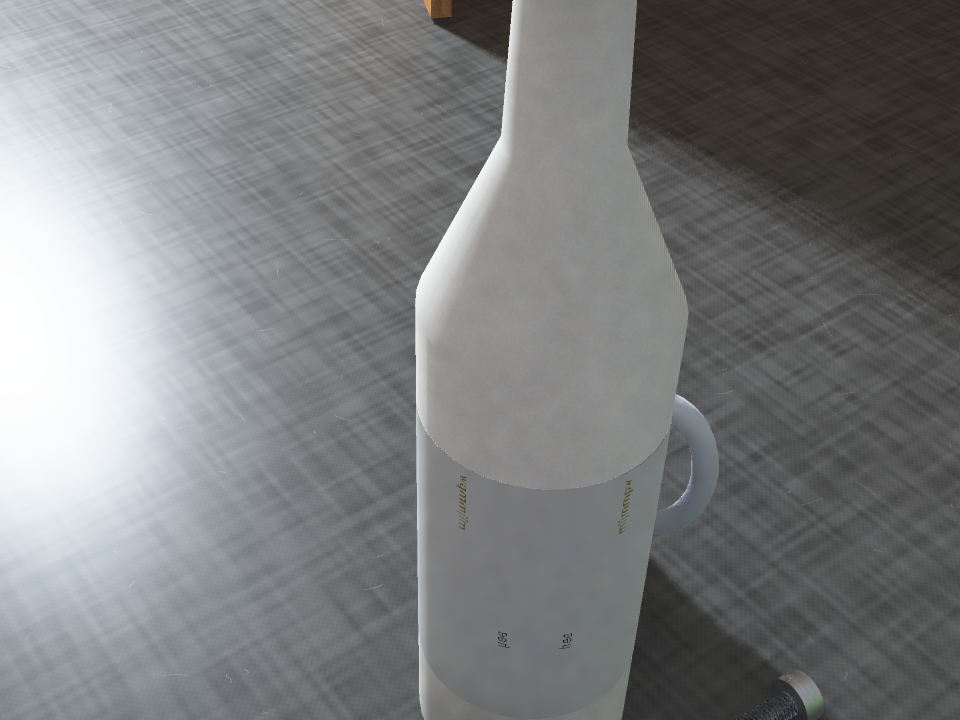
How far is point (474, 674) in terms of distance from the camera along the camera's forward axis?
0.426 metres

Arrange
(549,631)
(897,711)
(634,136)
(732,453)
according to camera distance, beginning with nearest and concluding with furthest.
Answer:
(549,631) < (897,711) < (732,453) < (634,136)

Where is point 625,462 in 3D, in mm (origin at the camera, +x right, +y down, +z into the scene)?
(40, 28, 364)

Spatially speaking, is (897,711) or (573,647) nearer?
(573,647)

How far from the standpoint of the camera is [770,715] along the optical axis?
0.469m

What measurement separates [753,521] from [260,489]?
210 millimetres

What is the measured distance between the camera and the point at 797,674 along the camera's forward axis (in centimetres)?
47.6

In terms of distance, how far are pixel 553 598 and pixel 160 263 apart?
0.364 metres

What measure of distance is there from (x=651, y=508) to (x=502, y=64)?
0.512 m

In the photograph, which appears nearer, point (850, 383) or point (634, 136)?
point (850, 383)

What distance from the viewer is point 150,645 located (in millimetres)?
501

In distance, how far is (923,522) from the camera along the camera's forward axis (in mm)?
558

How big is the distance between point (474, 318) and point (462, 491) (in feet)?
0.195

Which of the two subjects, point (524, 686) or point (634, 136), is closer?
point (524, 686)

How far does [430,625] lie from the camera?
0.433 meters

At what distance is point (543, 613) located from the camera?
39.7 cm

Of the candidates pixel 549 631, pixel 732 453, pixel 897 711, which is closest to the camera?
pixel 549 631

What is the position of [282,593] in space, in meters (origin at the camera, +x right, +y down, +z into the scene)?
(-0.078, 0.092, 0.521)

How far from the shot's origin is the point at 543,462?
35.5 centimetres

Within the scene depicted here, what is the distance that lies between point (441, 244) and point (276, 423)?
25.6cm

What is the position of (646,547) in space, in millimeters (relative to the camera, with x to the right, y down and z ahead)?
(52, 58, 409)

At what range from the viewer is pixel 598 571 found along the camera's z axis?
1.282 feet

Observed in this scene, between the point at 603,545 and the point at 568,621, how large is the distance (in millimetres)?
33
